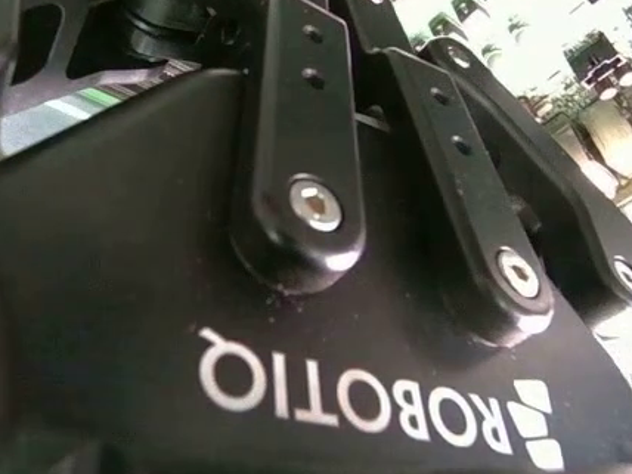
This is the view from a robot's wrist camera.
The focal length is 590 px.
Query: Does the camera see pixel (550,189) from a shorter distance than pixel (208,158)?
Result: nope
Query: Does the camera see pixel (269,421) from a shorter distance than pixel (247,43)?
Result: yep
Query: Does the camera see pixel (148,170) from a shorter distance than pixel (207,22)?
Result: yep
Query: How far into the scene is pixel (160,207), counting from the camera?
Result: About 7.0 centimeters from the camera.
